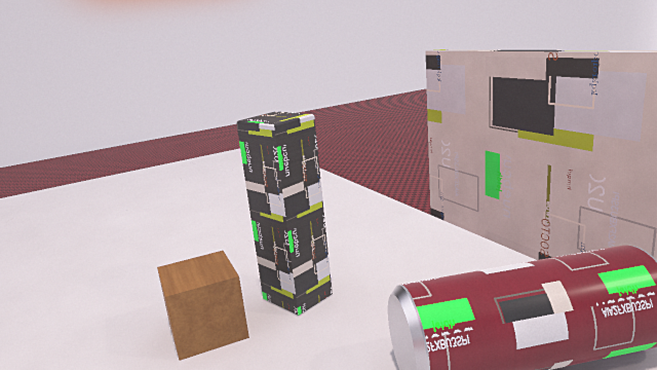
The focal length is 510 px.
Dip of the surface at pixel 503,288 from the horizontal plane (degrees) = 20
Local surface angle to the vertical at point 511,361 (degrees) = 6
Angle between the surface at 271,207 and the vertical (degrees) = 0
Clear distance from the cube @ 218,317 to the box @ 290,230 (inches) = 0.8
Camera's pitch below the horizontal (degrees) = 18
